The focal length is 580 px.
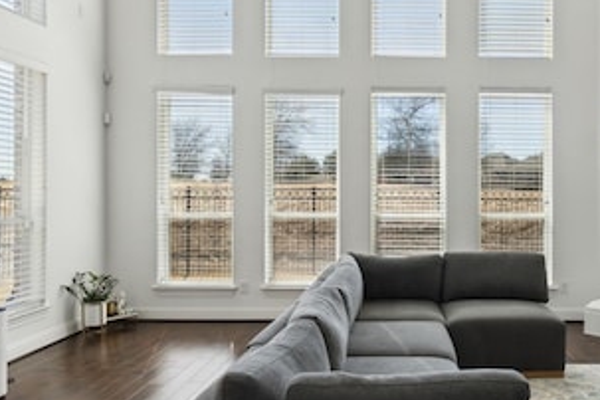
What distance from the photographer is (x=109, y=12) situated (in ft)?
22.2

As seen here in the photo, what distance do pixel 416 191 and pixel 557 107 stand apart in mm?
1781

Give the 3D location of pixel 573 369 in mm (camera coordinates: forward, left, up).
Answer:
(4229, -2115, -1313)

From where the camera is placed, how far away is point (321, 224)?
6.46 metres

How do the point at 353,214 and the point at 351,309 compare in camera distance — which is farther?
the point at 353,214

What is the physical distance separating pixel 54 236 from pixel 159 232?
3.62ft

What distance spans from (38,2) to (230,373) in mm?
5027

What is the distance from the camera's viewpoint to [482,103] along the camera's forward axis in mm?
6153

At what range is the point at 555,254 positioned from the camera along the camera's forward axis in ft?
19.6

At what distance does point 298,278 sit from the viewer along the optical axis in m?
6.51

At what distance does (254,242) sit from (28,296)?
2103 mm

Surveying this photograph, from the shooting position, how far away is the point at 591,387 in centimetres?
382

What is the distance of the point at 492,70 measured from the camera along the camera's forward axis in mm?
6092

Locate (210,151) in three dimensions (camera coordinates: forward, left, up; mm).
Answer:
(6668, 919, 533)

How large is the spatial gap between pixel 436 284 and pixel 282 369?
3.21 m

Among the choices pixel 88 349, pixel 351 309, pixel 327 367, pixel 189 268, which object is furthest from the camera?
pixel 189 268

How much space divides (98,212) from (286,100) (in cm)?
231

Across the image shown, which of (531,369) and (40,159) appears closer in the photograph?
(531,369)

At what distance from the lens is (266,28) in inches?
257

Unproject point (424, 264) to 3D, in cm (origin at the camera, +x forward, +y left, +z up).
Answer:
(489, -108, -55)

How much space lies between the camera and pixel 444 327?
13.2 ft

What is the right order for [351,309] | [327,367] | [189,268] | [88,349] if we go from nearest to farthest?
[327,367] → [351,309] → [88,349] → [189,268]
